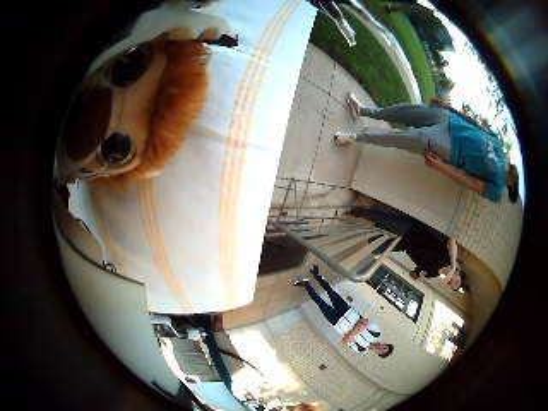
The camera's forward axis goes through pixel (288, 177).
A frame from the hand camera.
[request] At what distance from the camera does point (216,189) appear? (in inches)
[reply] 3.4 inches
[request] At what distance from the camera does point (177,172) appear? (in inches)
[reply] 2.7 inches
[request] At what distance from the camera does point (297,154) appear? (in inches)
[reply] 38.6 inches
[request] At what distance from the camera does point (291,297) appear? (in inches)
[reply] 74.3 inches
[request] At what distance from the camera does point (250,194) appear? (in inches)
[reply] 4.0 inches
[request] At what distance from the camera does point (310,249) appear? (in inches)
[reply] 8.7 inches
